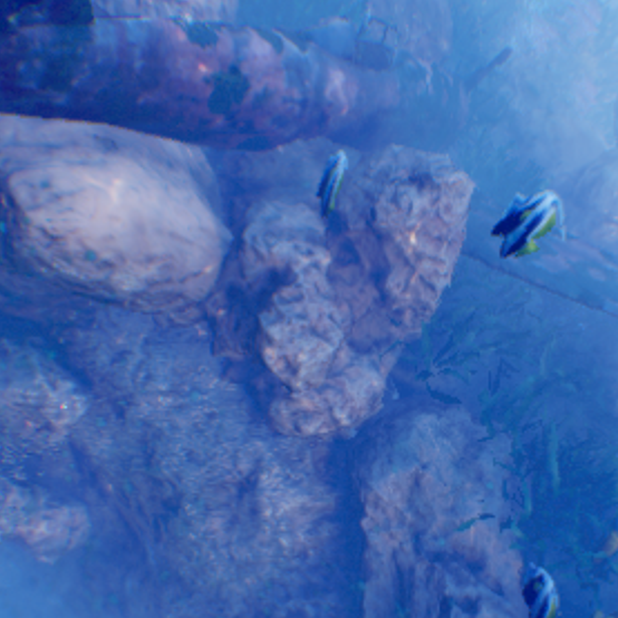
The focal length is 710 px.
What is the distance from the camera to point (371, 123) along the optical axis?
10.6 m

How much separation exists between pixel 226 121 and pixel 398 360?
3.68 metres

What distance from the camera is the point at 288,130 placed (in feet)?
30.4

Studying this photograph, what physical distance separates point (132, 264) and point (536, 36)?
15.0 metres

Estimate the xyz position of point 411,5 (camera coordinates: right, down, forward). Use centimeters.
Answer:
(208, -550, 1453)

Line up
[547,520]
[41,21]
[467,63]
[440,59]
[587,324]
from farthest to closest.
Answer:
[467,63] > [440,59] > [587,324] > [547,520] > [41,21]

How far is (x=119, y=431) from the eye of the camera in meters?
9.51

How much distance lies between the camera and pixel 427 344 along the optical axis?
31.3 feet

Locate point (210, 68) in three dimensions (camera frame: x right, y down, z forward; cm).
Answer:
(-83, -220, 772)

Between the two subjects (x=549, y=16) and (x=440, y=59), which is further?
(x=549, y=16)

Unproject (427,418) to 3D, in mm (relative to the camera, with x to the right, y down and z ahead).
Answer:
(1565, 1447, 9165)

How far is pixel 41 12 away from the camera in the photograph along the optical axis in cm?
605

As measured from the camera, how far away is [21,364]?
876cm

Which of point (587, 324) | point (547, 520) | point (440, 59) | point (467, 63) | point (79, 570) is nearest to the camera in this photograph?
point (547, 520)

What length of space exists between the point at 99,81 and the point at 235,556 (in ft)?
18.9

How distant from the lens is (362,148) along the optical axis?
1098cm

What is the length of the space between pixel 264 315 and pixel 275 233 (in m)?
1.02

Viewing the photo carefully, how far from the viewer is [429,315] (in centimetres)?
922

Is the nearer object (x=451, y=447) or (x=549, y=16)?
(x=451, y=447)

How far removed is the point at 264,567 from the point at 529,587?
14.1 feet

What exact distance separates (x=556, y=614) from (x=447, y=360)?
3692 mm

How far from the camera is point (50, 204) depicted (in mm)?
7320

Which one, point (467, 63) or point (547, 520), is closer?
point (547, 520)
